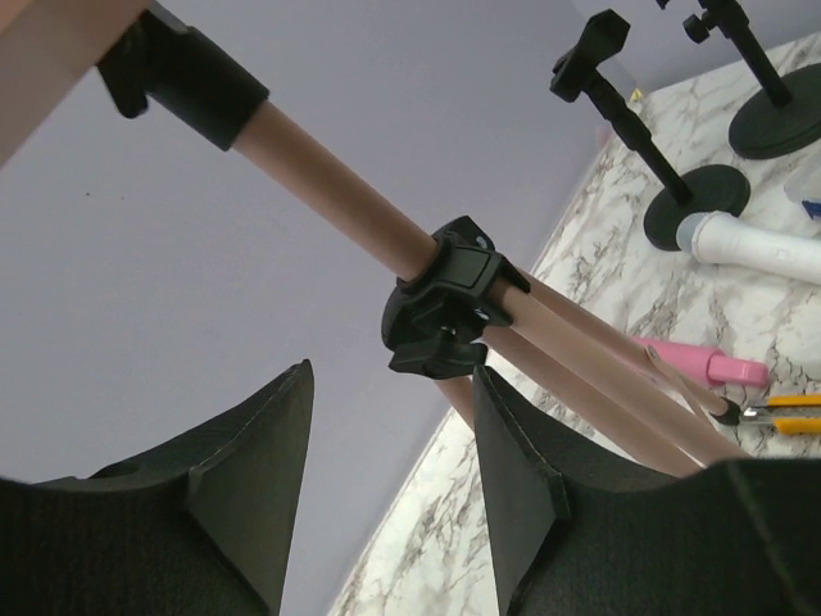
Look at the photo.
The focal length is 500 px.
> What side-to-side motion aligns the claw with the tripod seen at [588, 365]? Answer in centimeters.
6.9cm to the right
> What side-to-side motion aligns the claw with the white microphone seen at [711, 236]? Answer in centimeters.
28.0cm to the right
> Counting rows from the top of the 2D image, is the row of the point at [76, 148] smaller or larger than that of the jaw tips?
smaller
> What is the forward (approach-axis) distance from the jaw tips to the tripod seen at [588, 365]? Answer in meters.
~0.020m
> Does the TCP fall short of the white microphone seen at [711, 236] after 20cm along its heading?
yes
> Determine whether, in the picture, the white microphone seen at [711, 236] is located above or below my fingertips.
above
